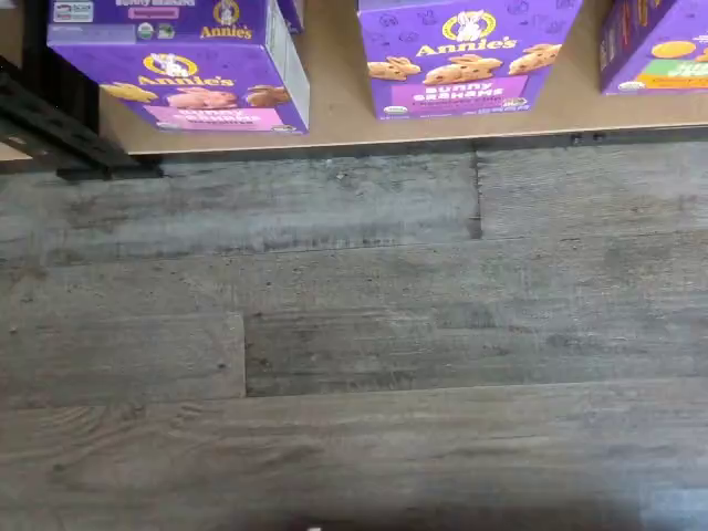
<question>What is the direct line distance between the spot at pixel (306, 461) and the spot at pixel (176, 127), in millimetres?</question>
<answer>333 mm</answer>
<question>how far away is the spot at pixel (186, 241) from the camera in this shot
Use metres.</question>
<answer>0.679 m</answer>
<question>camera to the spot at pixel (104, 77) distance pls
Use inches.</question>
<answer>18.6 in</answer>
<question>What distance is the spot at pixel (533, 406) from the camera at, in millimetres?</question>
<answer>631 mm</answer>
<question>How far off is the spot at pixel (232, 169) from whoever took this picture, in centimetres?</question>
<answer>68.4 cm</answer>
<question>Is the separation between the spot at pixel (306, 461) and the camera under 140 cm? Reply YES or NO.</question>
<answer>YES</answer>
